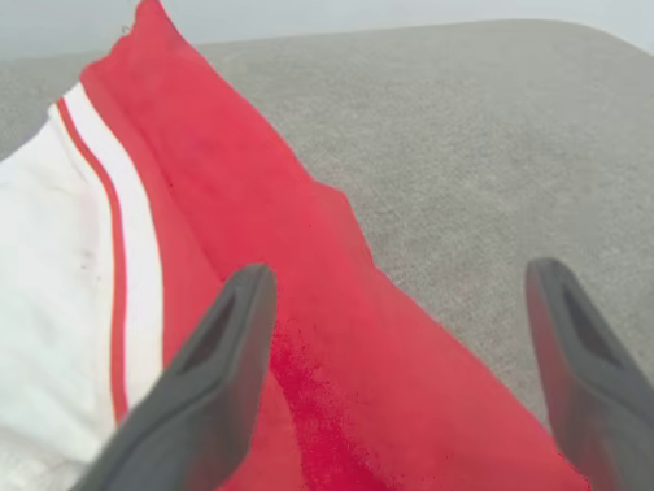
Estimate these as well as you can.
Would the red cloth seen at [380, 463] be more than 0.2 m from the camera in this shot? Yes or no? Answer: No
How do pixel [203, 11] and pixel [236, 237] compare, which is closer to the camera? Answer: pixel [236, 237]
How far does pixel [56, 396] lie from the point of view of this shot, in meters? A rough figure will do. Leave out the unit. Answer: 0.17
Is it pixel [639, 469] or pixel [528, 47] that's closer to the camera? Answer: pixel [639, 469]
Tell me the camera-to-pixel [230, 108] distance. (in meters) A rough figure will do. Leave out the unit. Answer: 0.22
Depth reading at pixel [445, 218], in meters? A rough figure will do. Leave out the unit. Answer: 0.29
